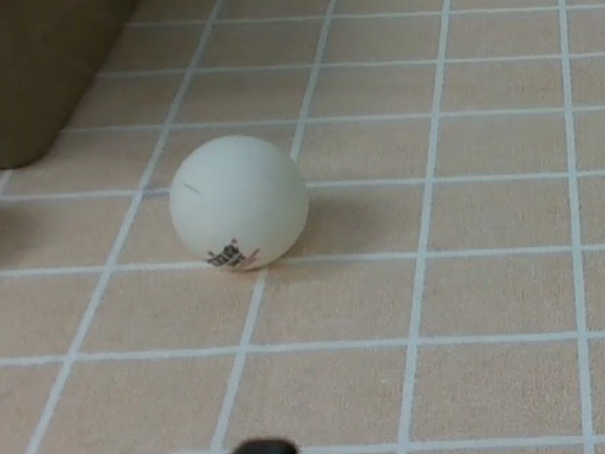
How distant is the spot at pixel column 342, row 232 from the spot at pixel column 380, row 383? [centimetres] Round it. Use a full sentence.
Answer: A straight line from the spot at pixel column 380, row 383 to the spot at pixel column 342, row 232 would be 7 centimetres long.
How distant is the spot at pixel column 45, row 431 from the spot at pixel column 494, row 360? [centimetres] Round it. Use a full sentence.
Answer: A straight line from the spot at pixel column 494, row 360 to the spot at pixel column 45, row 431 would be 12 centimetres long.
How distant is the spot at pixel column 235, row 214 from the spot at pixel column 174, row 320? [centimetres] Round it. Use a full sentence.
Answer: A straight line from the spot at pixel column 174, row 320 to the spot at pixel column 235, row 214 would be 4 centimetres long.
distance camera the spot at pixel column 45, row 431
[centimetres] Round it. Use a full sentence.
Answer: Looking through the camera, the spot at pixel column 45, row 431 is about 35 centimetres away.
Estimate the camera's range to the spot at pixel column 462, row 275. [centimetres] Round it. Use a full sentence.
Answer: In camera coordinates, the spot at pixel column 462, row 275 has a depth of 38 centimetres.
Is the spot at pixel column 235, row 214 nearer than 20 centimetres to the camera or not? (yes/no)
Answer: no
Along the viewing direction, how far away is the spot at pixel column 174, row 320? [centimetres] Round it. Use a full sentence.
Answer: Relative to the camera, the spot at pixel column 174, row 320 sits at a depth of 38 centimetres.
